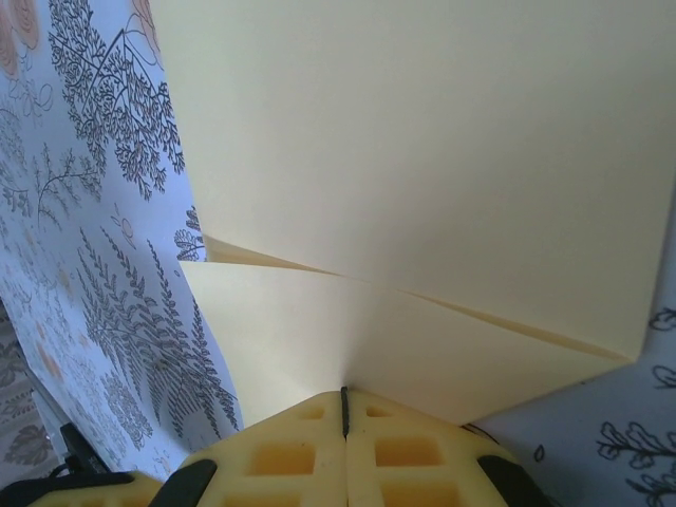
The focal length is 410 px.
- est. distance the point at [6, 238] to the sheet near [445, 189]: 0.39 m
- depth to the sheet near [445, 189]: 0.06 m
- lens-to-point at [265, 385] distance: 0.12 m
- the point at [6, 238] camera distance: 0.33 m
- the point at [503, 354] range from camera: 0.06 m
